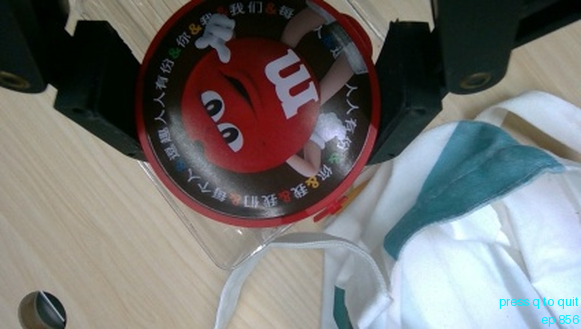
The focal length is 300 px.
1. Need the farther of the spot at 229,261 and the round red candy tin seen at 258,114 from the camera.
the spot at 229,261
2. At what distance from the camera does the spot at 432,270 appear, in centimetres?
24.1 centimeters
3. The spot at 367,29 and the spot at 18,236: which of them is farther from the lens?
the spot at 18,236
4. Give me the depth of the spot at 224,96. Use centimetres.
7.5 centimeters
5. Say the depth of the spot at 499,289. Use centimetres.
23.7 centimeters
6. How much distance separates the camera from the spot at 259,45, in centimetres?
7.6 centimeters
